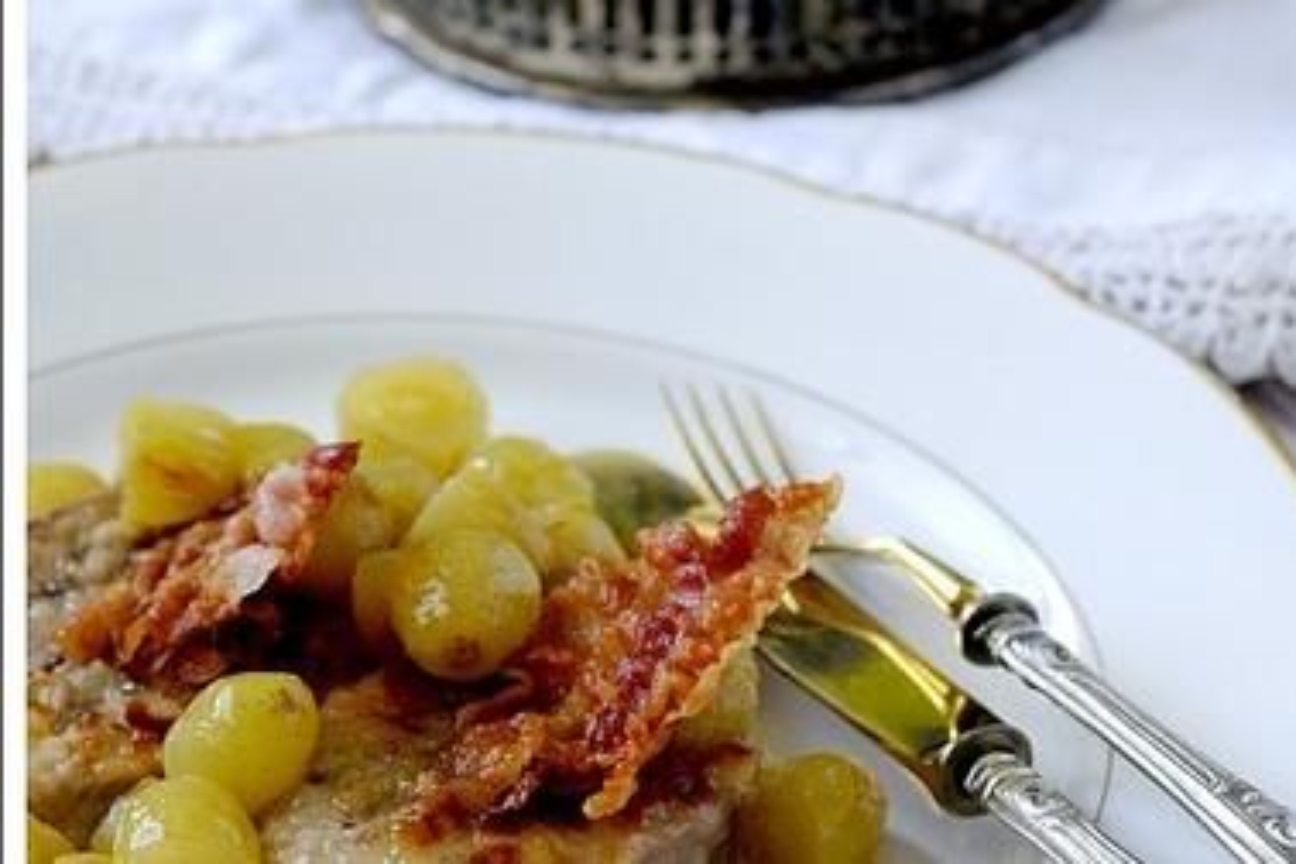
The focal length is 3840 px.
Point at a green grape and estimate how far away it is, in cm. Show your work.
Location: (248, 735)
Opposite edges: (166, 759), (317, 718)
Apparent size = sqrt((317 - 166)**2 + (759 - 718)**2) = 156 px
True size ~ 2.2 cm
Depth = focal length * true size / apparent size = 3840 * 2.2 / 156 = 54.2 cm
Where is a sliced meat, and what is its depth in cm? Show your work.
Location: (625, 663)
Opposite edges: (420, 838), (834, 485)
Apparent size = sqrt((834 - 420)**2 + (838 - 485)**2) = 544 px
True size ~ 7.6 cm
Depth = focal length * true size / apparent size = 3840 * 7.6 / 544 = 53.6 cm
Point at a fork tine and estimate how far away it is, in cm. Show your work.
Location: (690, 444)
Opposite edges: (660, 385), (721, 502)
Apparent size = sqrt((721 - 660)**2 + (502 - 385)**2) = 132 px
True size ~ 2.3 cm
Depth = focal length * true size / apparent size = 3840 * 2.3 / 132 = 66.9 cm
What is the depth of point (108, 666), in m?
0.560
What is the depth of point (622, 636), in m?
0.543
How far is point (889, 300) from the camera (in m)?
0.677
